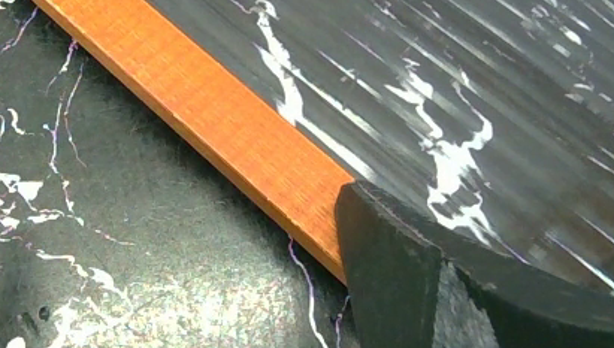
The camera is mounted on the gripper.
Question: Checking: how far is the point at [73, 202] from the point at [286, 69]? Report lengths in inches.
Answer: roughly 2.9 in

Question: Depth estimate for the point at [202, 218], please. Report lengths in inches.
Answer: roughly 7.1 in

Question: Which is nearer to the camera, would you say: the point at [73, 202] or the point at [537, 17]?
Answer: the point at [73, 202]

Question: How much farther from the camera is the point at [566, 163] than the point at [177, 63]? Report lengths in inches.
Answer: roughly 1.4 in

